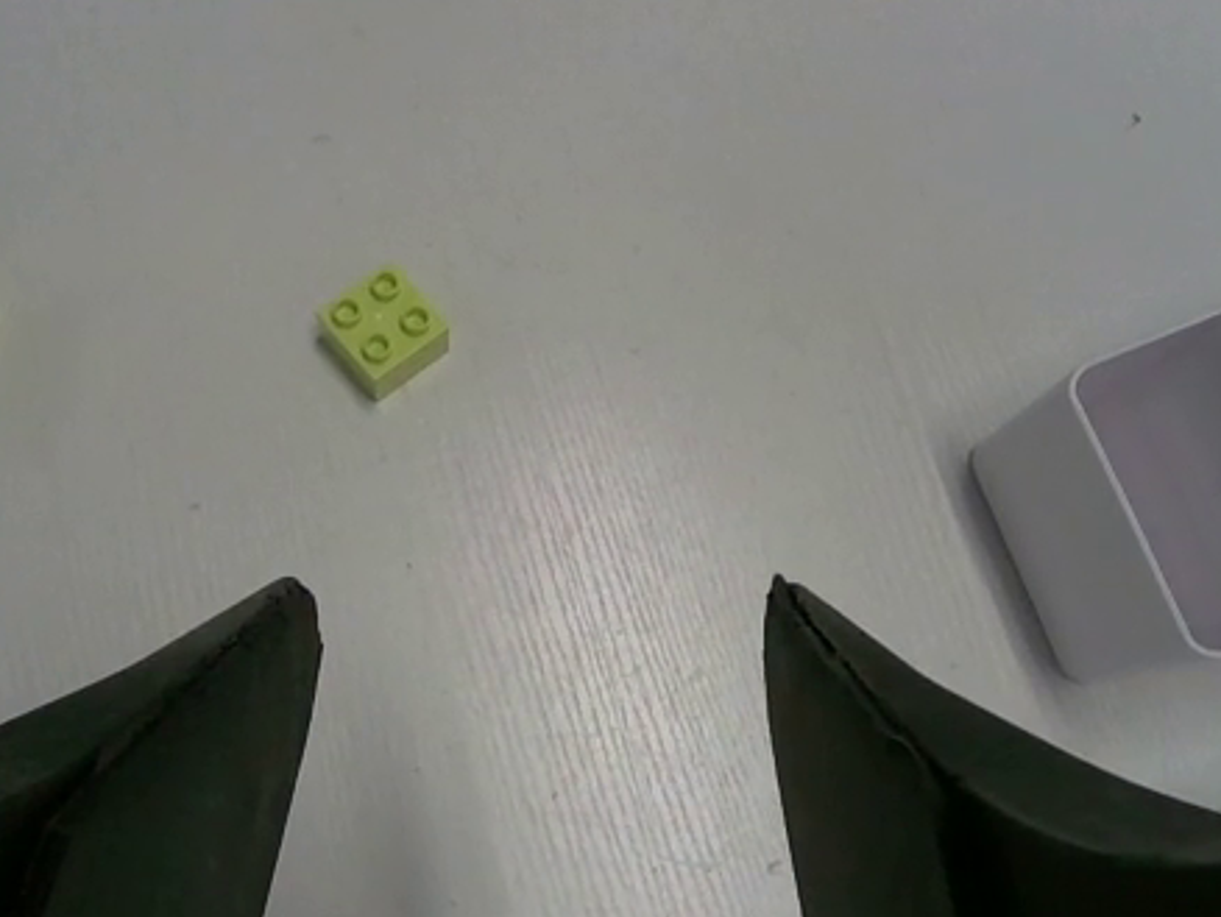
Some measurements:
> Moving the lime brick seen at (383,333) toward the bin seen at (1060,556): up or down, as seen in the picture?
down
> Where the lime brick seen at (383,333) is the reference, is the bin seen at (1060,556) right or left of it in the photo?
right
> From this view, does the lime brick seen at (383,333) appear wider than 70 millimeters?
no
